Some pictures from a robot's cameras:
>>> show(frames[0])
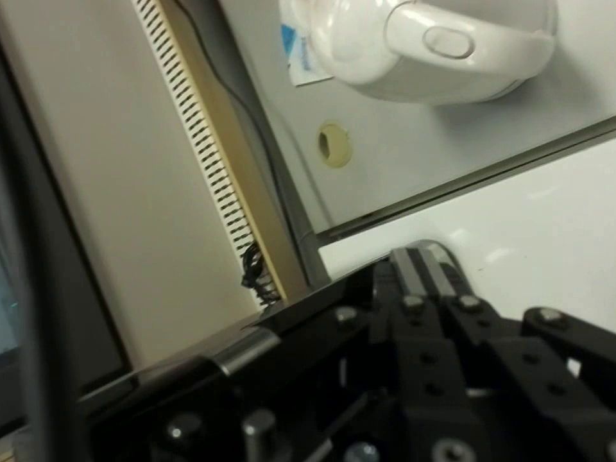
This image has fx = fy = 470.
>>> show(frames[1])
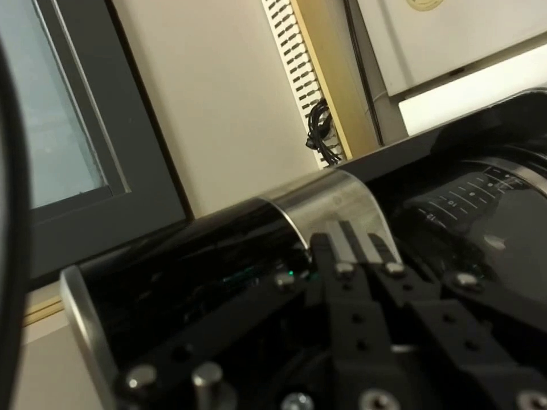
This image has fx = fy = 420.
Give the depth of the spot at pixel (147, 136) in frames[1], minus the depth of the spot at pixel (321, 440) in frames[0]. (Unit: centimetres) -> 41.7 cm
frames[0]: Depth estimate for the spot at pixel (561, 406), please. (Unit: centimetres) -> around 8.3 cm
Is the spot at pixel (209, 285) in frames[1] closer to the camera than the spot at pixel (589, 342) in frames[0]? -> no
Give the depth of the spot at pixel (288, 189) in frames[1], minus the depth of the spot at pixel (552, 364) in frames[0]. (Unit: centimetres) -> 8.6 cm
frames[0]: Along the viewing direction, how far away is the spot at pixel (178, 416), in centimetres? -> around 8.7 cm
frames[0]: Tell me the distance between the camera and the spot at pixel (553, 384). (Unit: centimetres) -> around 8.9 cm
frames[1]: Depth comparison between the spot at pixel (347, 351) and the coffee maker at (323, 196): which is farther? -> the coffee maker at (323, 196)
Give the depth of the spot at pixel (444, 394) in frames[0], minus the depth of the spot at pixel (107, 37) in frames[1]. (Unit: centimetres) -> -44.1 cm
